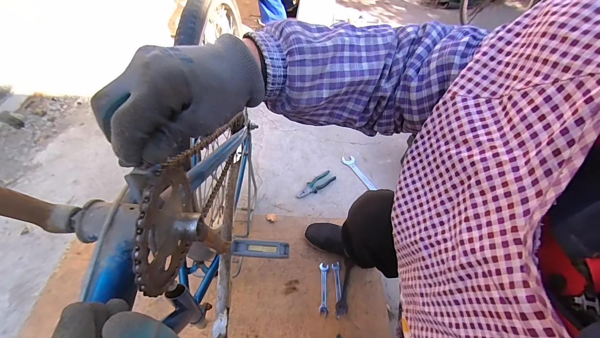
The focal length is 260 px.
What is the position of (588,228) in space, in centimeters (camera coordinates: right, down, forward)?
(15.0, 3.1, 13.3)

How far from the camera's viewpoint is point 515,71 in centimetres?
20.2

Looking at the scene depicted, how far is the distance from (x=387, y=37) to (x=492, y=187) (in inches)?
7.35

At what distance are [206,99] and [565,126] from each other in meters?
0.242

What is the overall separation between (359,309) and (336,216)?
32.1 centimetres

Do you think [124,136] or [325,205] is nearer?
[124,136]

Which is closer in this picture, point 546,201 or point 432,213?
point 546,201

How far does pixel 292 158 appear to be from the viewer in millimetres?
1112

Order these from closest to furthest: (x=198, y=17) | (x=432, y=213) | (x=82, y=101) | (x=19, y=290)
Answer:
(x=432, y=213) → (x=198, y=17) → (x=19, y=290) → (x=82, y=101)

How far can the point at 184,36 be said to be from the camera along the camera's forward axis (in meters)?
0.368

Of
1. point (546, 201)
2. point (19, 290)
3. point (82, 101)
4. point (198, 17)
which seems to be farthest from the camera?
point (82, 101)

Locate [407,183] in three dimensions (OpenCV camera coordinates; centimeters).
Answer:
(11.0, 1.5, 26.5)

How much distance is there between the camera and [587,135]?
145mm

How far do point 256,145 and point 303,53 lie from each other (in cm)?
94.5

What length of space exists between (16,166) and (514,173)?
4.802 feet

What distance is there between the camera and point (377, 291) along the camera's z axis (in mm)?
808

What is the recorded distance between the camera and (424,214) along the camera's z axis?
241 millimetres

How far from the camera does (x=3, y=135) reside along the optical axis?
1019 millimetres

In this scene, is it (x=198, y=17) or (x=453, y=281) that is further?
(x=198, y=17)

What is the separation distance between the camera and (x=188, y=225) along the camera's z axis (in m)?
0.264

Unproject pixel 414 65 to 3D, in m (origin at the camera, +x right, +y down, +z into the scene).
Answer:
(0.124, -0.112, 0.278)

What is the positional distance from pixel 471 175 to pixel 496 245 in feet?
0.182

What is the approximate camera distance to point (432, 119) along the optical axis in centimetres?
24.8
